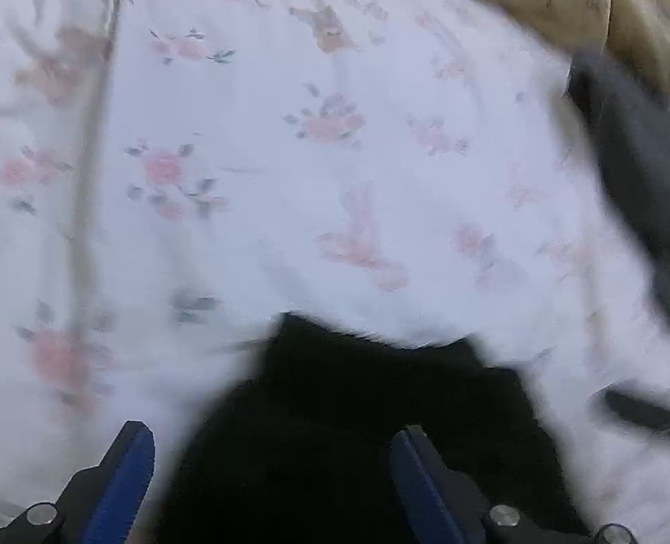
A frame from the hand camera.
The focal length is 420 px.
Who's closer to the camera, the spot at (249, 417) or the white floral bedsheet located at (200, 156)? The spot at (249, 417).
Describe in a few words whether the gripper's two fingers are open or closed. Open, spread apart
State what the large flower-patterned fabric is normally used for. It is normally used to cover a bed or similar surface.
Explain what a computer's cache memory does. It stores frequently used data close to the processor so it can be accessed quickly.
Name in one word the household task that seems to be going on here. Folding
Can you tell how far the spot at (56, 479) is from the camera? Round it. 12 centimeters.
